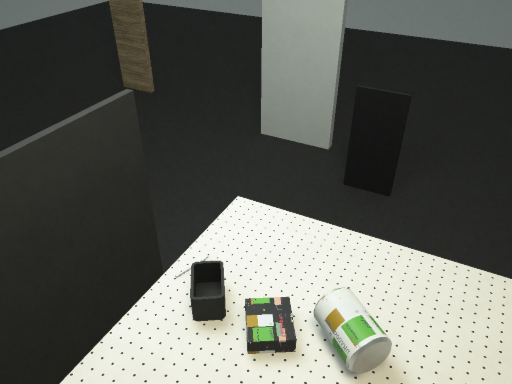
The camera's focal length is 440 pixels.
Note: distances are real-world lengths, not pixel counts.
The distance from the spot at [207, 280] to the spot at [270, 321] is 15.5 cm.
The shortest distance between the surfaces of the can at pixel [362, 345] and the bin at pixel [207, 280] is 14.4 cm.
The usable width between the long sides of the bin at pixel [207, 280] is 4.6 cm.
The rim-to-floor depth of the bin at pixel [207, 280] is 4.8 cm.
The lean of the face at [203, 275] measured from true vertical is 0°.
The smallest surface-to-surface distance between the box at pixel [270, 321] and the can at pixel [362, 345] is 3.4 cm.
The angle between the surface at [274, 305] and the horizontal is 0°.
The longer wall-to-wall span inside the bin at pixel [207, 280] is 7.7 cm.
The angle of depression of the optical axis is 35°.
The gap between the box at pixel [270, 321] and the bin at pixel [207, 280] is 3.3 cm.
